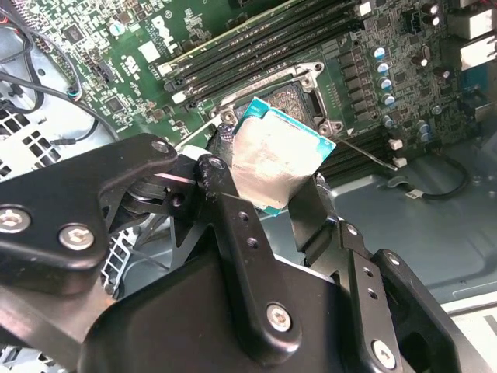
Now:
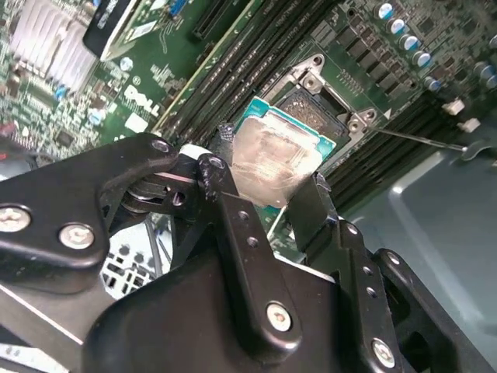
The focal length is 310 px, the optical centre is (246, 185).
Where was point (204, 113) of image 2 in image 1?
[213, 68]
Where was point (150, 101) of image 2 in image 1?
[171, 37]
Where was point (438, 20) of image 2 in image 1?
[408, 77]
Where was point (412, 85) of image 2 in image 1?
[374, 116]
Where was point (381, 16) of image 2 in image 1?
[375, 55]
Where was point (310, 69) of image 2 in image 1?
[310, 71]
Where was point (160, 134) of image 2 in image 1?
[170, 69]
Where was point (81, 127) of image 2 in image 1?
[96, 32]
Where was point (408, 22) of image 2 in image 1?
[390, 69]
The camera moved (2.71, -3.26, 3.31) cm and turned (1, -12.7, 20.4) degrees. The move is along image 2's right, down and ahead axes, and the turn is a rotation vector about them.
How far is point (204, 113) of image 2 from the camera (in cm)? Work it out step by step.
Match in image 1: (213, 68)
Lens distortion: small
With the camera's turn undone = (213, 68) rotated by (-1, 12.7, -20.4) degrees = (243, 82)
Shift in x = 243 - 204 = 39 px
Pixels from centre = 243 - 246 = -3 px
Depth = (focal length · move right - pixels from centre · move ahead) / shift = (310 · 2.71 - (-3) · 3.31) / 39 = (840.1 - (-9.93)) / 39 = 850.03 / 39 = 21.8 cm
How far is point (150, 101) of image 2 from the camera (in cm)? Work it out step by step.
Match in image 1: (171, 37)
Lens distortion: small
With the camera's turn undone = (171, 37) rotated by (-1, 12.7, -20.4) degrees = (197, 72)
Shift in x = 197 - 150 = 47 px
Pixels from centre = 197 - 246 = -49 px
Depth = (focal length · move right - pixels from centre · move ahead) / shift = (310 · 2.71 - (-49) · 3.31) / 47 = (840.1 - (-162.19)) / 47 = 1002.29 / 47 = 21.3 cm
